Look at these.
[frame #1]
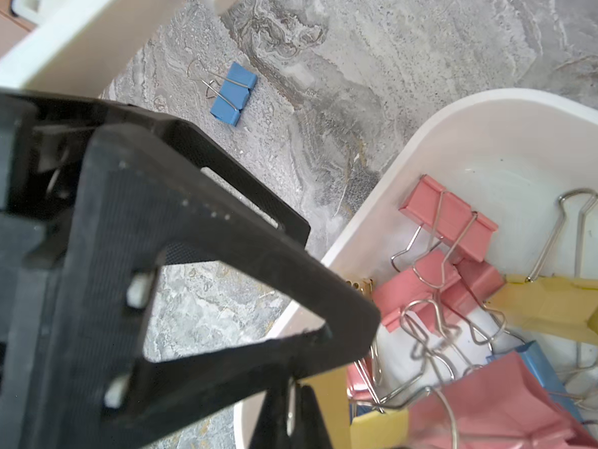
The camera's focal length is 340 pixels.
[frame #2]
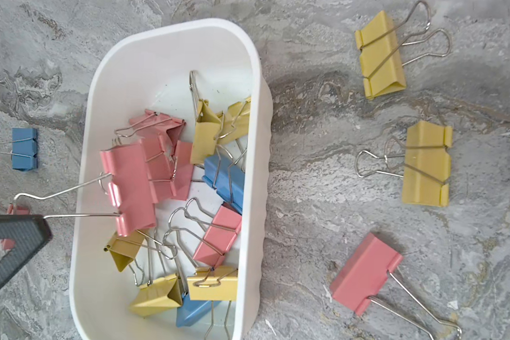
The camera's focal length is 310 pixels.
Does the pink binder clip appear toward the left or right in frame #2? Left
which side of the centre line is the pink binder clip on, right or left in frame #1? Right
